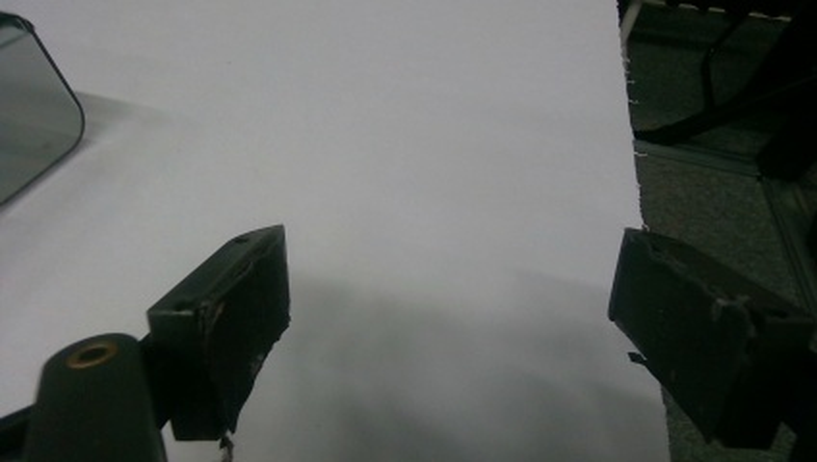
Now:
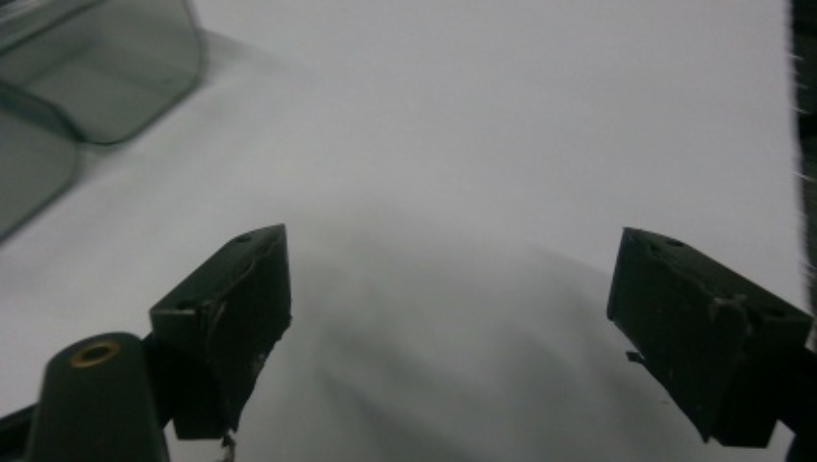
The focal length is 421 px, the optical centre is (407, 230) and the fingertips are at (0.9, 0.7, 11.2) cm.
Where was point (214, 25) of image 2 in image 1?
[92, 88]
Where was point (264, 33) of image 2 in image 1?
[147, 91]
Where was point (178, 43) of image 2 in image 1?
[55, 109]
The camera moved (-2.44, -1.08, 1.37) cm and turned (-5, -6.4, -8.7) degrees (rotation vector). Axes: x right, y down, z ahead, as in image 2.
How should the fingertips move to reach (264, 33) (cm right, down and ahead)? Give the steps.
In image 1: (147, 91)
Lens distortion: small
With the camera's turn undone = (147, 91) rotated by (5, 6.4, 8.7) degrees = (226, 24)
Parallax in x = 226 - 264 = -38 px
Pixels from centre = 226 - 407 = -181 px
Depth = (focal length * move right - pixels from centre * move ahead) / parallax = (421 * (-2.44) - (-181) * 1.37) / (-38) = (-1027.24 - (-247.97)) / (-38) = -779.27 / (-38) = 20.5 cm
Right of the camera = (x - centre x) * depth / focal length = (264 - 407) * 20.5 / 421 = -7.0 cm
Down from the camera = (y - centre y) * depth / focal length = (33 - 230) * 20.5 / 421 = -9.6 cm
From the fingertips = (right, down, depth) - fingertips = (-7.0, -9.6, 20.5) - (0.9, 0.7, 11.2) = (-7.9, -10.3, 9.3) cm
Is that point where the fingertips would close? no
